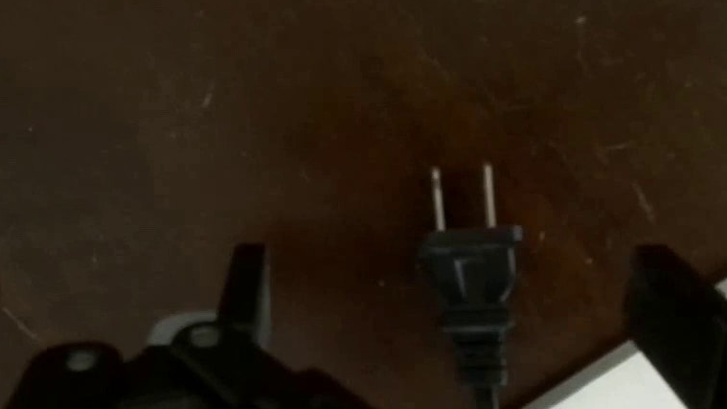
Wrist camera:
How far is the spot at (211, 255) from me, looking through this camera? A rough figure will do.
18 centimetres
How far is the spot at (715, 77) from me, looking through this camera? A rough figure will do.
18 centimetres
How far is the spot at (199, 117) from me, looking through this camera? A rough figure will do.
18 centimetres
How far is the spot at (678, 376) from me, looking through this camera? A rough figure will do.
15 centimetres
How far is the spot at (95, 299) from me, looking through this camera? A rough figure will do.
18 centimetres
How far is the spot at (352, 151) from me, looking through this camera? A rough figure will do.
18 centimetres
